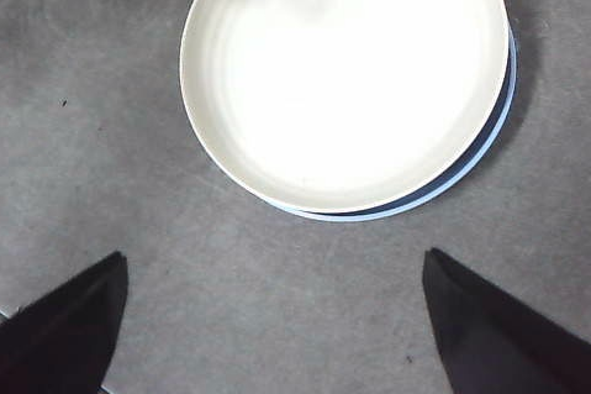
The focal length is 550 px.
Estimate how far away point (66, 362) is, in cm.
9.3
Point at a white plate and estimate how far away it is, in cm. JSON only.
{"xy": [346, 51], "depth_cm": 38.1}
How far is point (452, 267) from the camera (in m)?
0.110
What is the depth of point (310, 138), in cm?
36.7
